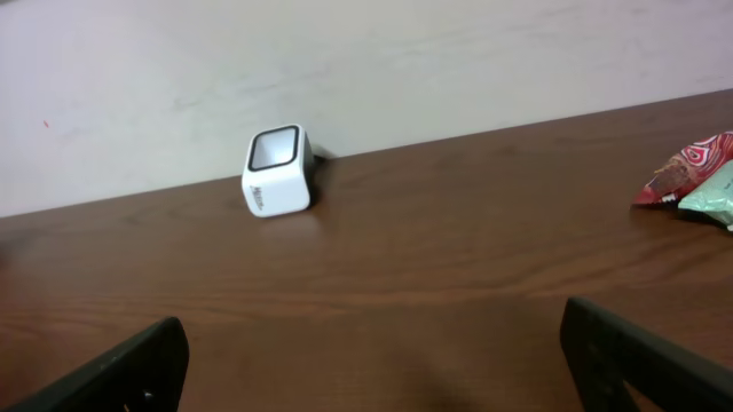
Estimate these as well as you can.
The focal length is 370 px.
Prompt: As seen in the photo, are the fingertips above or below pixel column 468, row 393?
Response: above

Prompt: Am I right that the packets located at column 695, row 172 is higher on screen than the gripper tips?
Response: yes

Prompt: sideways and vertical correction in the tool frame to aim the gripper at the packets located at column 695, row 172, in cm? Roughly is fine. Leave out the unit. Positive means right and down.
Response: +29, +4

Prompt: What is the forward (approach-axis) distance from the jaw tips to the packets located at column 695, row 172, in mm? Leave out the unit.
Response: 237

